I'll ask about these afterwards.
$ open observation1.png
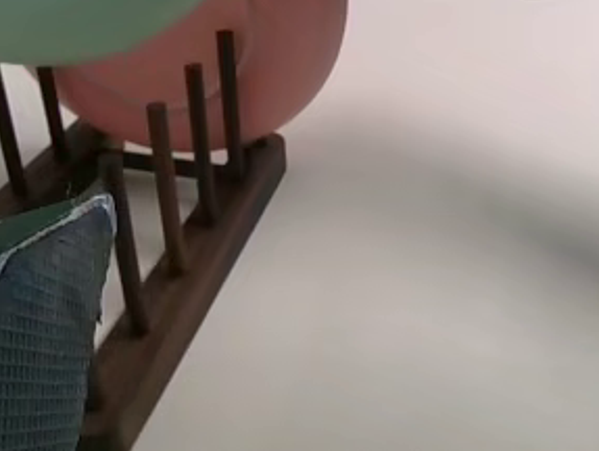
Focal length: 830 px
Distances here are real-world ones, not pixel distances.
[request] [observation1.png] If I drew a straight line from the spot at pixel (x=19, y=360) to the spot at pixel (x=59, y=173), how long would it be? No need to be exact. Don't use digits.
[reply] thirty-four centimetres
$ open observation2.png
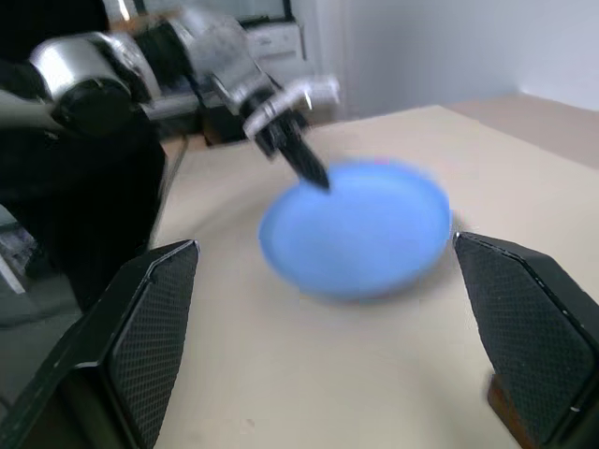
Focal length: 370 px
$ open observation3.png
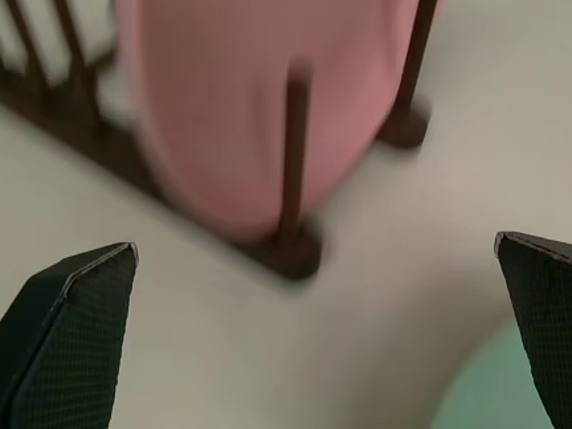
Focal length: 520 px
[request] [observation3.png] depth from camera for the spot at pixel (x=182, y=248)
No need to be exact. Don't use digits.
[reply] twenty-three centimetres
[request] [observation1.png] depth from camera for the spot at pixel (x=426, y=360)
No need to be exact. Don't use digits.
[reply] thirty-one centimetres
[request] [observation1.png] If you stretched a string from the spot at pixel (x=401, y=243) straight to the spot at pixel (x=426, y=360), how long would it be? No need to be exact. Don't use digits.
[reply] seven centimetres
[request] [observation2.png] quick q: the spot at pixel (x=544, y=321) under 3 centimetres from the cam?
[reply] no
